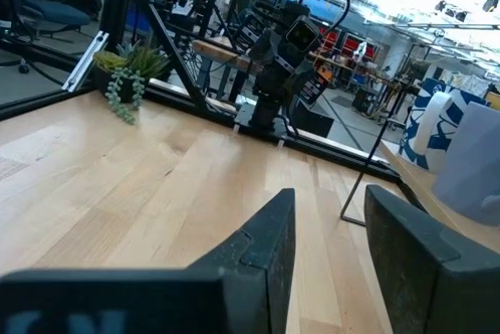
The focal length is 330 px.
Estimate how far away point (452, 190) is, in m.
0.320
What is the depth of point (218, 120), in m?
0.757
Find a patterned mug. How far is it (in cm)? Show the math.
Location: (441, 103)
Edges: (424, 168), (456, 90)
Size in pixels = sqrt((456 - 424)^2 + (168 - 90)^2) = 84 px
Actual size ≈ 10.2 cm
Depth = focal length * actual size / size in pixels = 330 * 10.2 / 84 = 40.1 cm
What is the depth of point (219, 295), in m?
0.035
